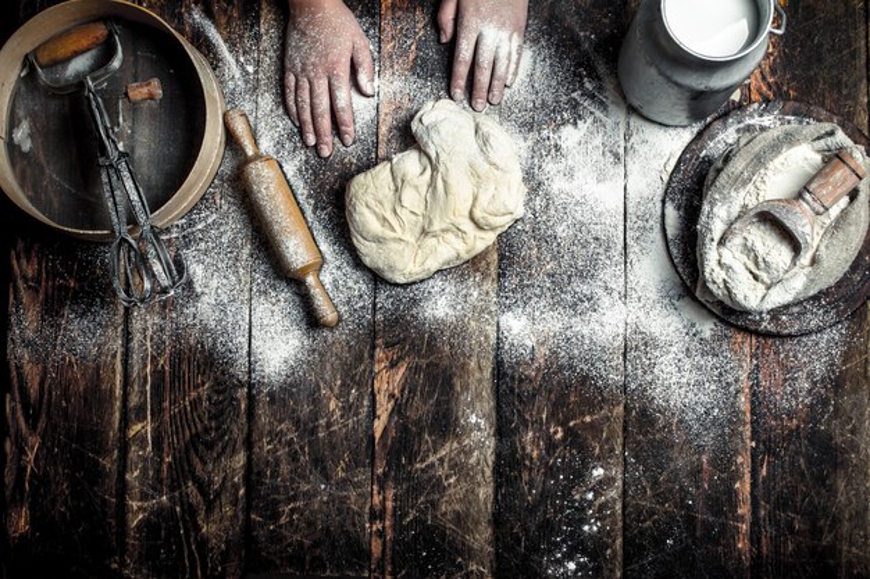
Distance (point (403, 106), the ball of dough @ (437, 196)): 13cm.
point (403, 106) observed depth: 113cm.
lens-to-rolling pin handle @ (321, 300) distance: 109cm.
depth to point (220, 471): 113cm.
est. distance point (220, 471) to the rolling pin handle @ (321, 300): 22cm.
